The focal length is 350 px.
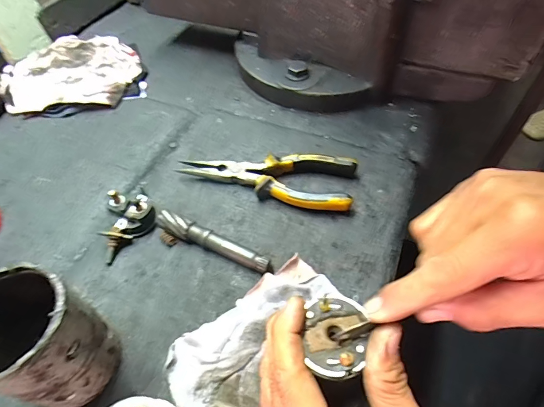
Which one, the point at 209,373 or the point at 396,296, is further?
the point at 209,373

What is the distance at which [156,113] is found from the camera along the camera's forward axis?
0.469 metres

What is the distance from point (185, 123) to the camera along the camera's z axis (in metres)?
0.464

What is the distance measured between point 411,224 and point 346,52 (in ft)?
0.919

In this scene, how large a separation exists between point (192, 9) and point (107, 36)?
179 mm

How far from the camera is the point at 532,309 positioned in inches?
6.63

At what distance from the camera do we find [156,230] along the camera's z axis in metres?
0.358

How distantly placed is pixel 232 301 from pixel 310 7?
34.1 cm

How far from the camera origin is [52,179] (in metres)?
0.404

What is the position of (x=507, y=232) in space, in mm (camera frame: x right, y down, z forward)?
(107, 13, 154)

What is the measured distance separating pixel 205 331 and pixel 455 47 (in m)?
0.400

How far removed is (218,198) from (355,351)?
0.746 feet

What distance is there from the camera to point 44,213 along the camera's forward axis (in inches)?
14.79

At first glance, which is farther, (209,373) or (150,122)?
(150,122)

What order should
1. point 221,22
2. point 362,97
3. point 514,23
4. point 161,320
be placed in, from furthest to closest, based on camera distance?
1. point 221,22
2. point 362,97
3. point 514,23
4. point 161,320

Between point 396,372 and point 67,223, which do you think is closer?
point 396,372

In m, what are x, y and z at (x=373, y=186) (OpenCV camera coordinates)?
(0.112, -0.019, 0.379)

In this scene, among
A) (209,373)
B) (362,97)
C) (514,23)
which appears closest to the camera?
(209,373)

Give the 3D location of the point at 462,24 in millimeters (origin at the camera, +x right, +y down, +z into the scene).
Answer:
(207, -194, 370)

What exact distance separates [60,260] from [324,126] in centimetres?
32.5

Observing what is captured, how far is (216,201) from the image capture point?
1.246 ft

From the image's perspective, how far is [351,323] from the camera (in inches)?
8.46

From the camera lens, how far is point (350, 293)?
0.311m
